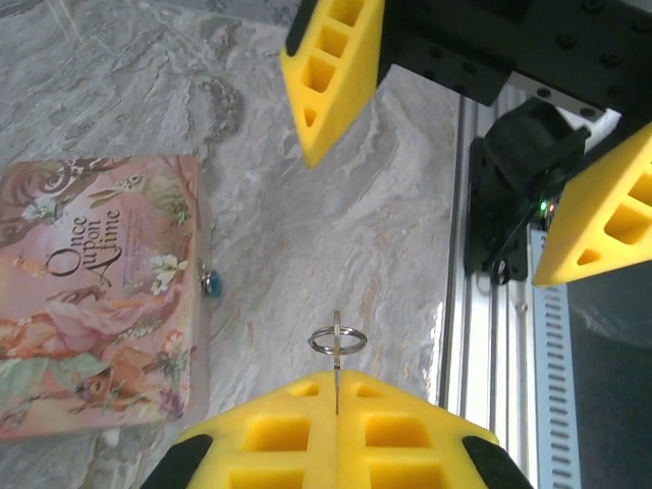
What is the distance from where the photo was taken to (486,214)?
472mm

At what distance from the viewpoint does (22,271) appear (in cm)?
32.9

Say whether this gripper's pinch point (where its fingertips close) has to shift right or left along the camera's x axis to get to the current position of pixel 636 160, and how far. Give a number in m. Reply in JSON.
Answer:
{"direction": "right", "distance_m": 0.089}

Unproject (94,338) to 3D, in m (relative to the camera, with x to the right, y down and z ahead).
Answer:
(-0.185, 0.073, 0.310)

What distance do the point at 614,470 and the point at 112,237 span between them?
0.511 m

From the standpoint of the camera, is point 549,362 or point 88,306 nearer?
point 88,306

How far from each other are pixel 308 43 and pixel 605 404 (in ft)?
1.490

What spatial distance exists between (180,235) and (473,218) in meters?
0.327

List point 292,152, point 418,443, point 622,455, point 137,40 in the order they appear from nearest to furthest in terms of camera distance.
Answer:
1. point 418,443
2. point 622,455
3. point 292,152
4. point 137,40

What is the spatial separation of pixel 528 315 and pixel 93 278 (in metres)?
0.432

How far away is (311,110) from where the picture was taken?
138 mm

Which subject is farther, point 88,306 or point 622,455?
point 622,455

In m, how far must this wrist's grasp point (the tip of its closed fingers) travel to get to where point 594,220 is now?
0.096

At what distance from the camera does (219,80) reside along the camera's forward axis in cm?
55.7

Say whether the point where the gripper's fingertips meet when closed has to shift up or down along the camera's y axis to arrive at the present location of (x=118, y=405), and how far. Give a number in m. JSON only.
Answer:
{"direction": "down", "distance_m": 0.083}

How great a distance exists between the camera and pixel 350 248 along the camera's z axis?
0.457m

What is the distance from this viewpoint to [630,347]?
0.429 metres

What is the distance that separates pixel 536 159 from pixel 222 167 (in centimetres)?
34.7

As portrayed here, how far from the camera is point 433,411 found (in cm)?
7.1

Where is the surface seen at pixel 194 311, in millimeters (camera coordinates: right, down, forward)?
(-113, 55, 331)

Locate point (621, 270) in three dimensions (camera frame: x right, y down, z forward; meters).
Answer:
(0.347, 0.030, 0.471)

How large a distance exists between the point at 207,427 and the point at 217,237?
0.401 meters

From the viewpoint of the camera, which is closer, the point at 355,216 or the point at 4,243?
the point at 4,243

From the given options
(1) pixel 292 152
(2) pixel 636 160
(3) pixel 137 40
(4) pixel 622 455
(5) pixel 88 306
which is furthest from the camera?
(3) pixel 137 40

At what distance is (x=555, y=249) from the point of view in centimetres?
13.9

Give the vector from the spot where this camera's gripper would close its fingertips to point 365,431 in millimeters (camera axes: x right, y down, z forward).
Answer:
(4, -4, -26)

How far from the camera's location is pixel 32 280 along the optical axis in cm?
32.7
